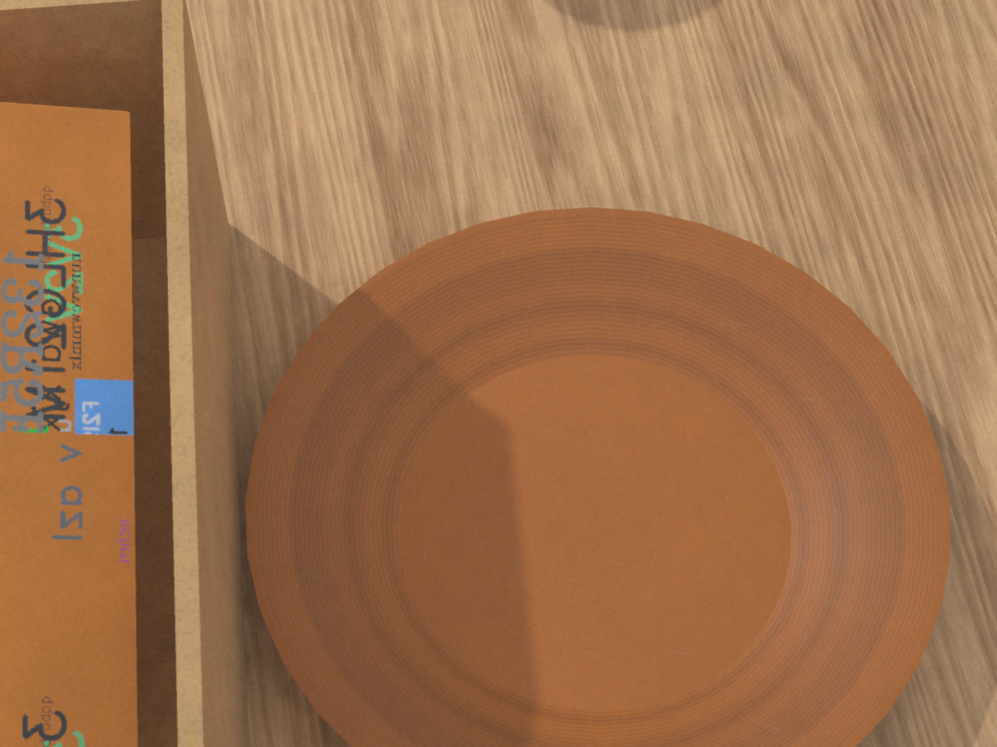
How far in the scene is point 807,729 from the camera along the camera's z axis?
0.60m

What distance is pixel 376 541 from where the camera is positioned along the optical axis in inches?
25.14

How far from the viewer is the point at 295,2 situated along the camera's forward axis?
746mm

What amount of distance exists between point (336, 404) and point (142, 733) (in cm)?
11.2

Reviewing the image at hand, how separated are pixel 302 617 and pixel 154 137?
0.15 metres

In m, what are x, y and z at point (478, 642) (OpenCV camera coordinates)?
(-0.006, 0.077, 0.626)

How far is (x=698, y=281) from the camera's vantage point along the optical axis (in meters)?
0.67

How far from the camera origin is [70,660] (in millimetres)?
519

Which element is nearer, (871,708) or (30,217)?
(30,217)

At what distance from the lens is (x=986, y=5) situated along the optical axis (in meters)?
0.75

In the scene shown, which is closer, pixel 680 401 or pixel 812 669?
pixel 812 669

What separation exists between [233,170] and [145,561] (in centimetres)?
14.2

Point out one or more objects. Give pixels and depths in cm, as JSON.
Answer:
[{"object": "plate", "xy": [596, 498], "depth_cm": 64.9}]

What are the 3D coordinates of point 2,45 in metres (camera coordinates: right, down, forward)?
(-0.138, -0.091, 0.605)

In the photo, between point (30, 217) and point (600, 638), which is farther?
point (600, 638)

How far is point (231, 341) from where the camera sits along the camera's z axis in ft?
2.21

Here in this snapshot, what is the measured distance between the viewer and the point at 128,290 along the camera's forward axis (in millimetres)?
554

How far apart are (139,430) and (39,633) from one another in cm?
14.9
